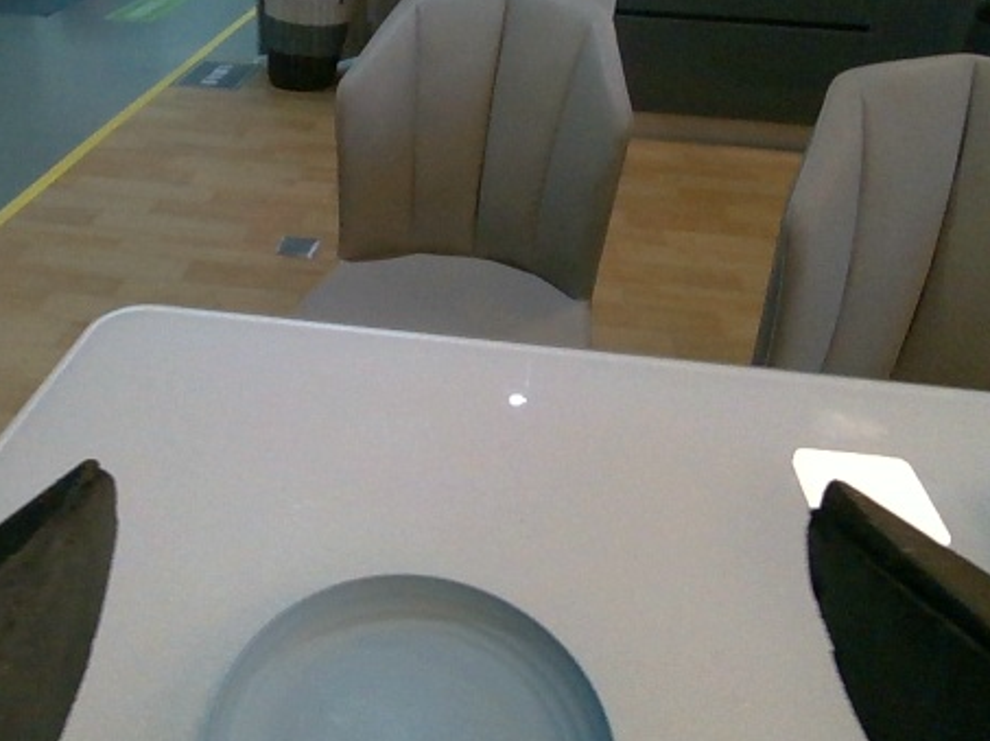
<question>What's the fingertip-to-target distance if the target is the empty pale blue-grey plate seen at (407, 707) in millimetres? Tell me briefly.</question>
<answer>402 mm away.</answer>
